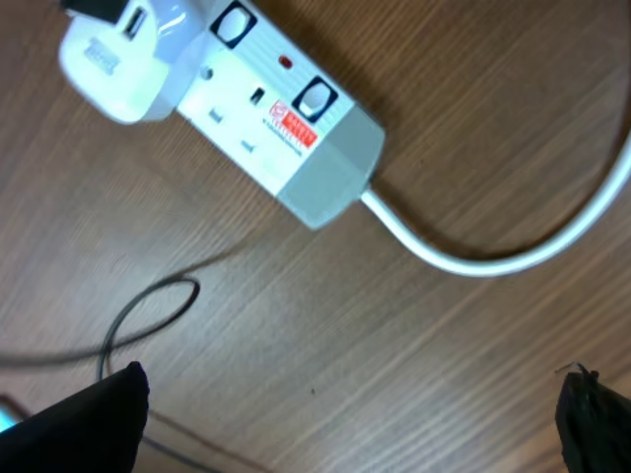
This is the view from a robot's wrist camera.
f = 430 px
The displacement from the fingertips to the phone at <3, 414> in the end-effector frame is 283 mm to the left, 202 mm down and 176 mm forward.
